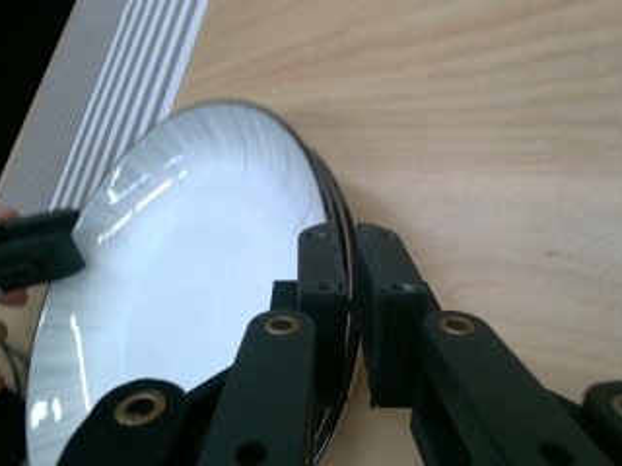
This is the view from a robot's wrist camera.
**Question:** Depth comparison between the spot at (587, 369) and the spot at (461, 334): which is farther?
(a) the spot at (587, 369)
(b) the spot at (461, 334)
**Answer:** a

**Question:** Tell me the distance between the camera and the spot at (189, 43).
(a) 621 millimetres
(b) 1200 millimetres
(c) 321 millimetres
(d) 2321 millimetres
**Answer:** c

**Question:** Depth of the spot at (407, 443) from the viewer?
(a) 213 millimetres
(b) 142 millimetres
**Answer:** b

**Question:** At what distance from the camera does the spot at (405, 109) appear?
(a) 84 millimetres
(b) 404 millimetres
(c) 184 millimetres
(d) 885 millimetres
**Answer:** c

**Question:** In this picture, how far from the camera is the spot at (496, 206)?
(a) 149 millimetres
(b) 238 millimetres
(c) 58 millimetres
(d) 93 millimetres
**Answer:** a

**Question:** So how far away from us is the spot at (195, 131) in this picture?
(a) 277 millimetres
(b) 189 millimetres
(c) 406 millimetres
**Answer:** b

